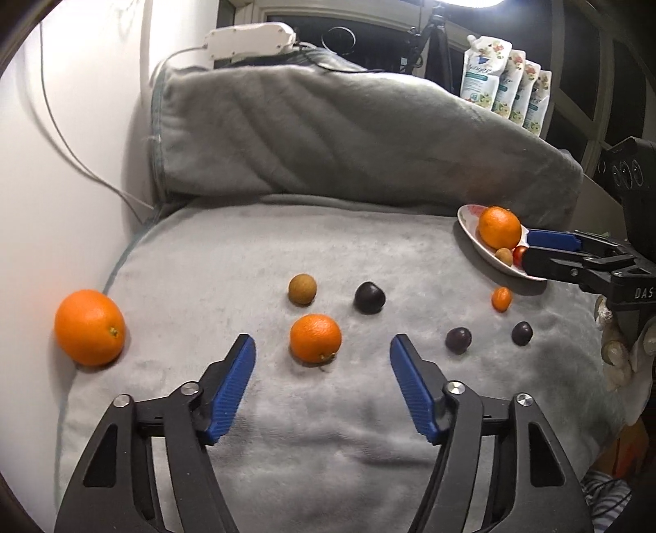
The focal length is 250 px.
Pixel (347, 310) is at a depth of 22.0 centimeters.
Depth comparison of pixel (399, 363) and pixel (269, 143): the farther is pixel (269, 143).
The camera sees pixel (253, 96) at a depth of 24.3 centimeters.
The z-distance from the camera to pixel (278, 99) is 24.8 centimeters.
